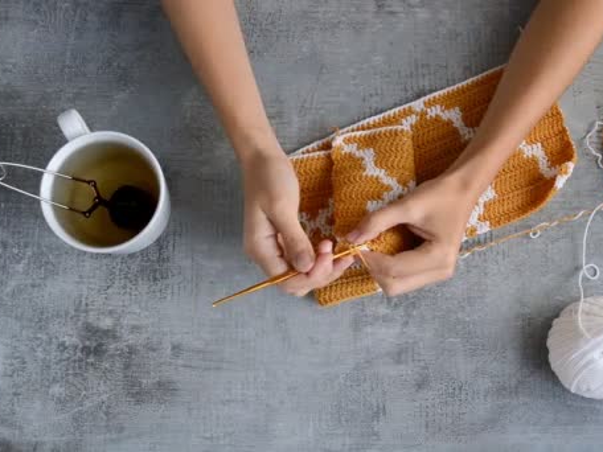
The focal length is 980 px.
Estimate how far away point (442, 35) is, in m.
0.820
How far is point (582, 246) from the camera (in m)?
0.808
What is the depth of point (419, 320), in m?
0.795
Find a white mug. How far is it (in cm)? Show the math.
Pixel: (107, 175)
Opposite edges: (66, 111), (131, 251)
Size in pixels = √((131 − 66)² + (251 − 111)²) = 154 px
Real size ≈ 11.5 cm
Distance from the camera = focal length × real size ÷ size in pixels = 980 × 11.5 ÷ 154 = 73.2 cm
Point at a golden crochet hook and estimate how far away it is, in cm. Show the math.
Pixel: (284, 276)
Opposite edges: (213, 304), (364, 246)
Size in pixels = √((364 − 213)² + (304 − 246)²) = 162 px
Real size ≈ 11.7 cm
Distance from the camera = focal length × real size ÷ size in pixels = 980 × 11.7 ÷ 162 = 70.8 cm
